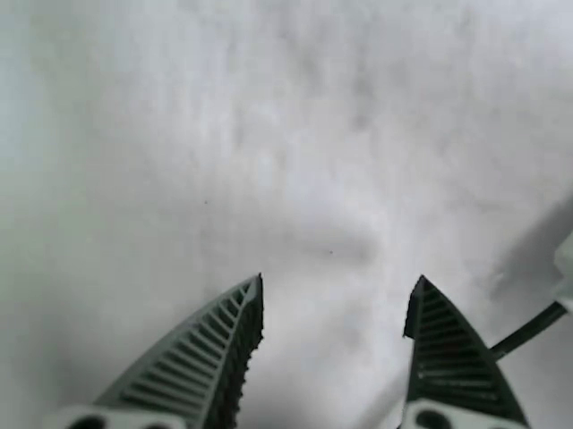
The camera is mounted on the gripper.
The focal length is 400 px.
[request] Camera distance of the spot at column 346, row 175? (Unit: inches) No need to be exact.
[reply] 6 in
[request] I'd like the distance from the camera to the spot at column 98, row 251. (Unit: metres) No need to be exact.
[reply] 0.16 m
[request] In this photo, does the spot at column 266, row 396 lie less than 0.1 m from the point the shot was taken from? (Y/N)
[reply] N
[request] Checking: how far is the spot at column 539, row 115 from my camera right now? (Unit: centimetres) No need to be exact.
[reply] 13 cm
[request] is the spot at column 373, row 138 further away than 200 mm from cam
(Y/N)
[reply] N
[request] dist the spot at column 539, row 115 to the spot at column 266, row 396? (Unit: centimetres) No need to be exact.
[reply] 14 cm
